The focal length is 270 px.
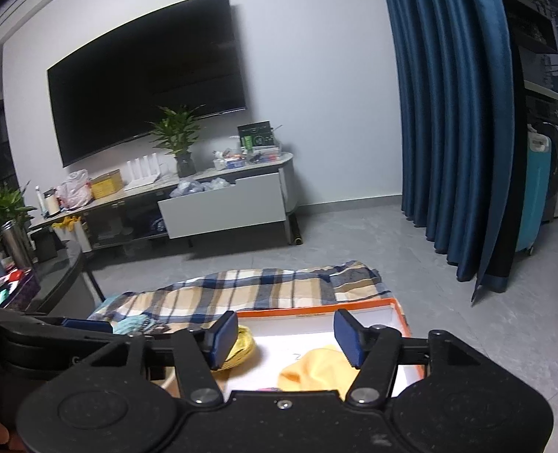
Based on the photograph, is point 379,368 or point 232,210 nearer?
point 379,368

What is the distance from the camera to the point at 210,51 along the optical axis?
4.303 ft

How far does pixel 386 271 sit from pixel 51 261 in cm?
131.0

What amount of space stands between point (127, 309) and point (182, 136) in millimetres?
1094

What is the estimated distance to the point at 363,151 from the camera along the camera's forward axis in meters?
1.610

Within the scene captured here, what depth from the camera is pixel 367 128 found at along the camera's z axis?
154.6 cm

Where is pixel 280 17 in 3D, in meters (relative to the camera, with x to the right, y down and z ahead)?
(0.001, -1.243, 1.282)

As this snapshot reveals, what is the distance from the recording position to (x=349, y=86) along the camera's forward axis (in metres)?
1.441

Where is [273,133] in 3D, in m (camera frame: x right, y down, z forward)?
(-0.035, -0.528, 1.509)

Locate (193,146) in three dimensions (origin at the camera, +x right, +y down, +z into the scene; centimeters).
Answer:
(-52.1, -49.1, 157.5)

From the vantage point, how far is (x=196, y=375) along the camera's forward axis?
6.2cm

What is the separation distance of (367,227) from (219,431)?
5.171ft

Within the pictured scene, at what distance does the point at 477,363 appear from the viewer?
0.195 ft

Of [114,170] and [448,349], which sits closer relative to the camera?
[448,349]

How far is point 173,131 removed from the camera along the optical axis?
1325 millimetres

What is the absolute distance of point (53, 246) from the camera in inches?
27.38

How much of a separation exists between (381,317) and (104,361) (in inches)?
13.77

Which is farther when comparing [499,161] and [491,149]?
[491,149]

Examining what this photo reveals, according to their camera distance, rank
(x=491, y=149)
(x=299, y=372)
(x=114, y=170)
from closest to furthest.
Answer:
(x=299, y=372), (x=491, y=149), (x=114, y=170)

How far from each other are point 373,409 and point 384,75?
5.766ft

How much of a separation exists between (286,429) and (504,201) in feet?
3.030

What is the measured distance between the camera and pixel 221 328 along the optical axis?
104mm

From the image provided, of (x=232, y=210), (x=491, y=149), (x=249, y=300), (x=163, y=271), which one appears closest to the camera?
(x=249, y=300)
